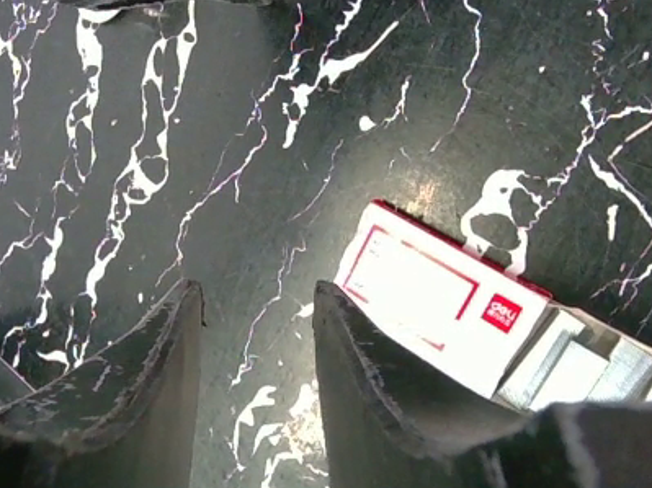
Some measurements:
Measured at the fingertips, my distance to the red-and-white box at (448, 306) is nine centimetres.
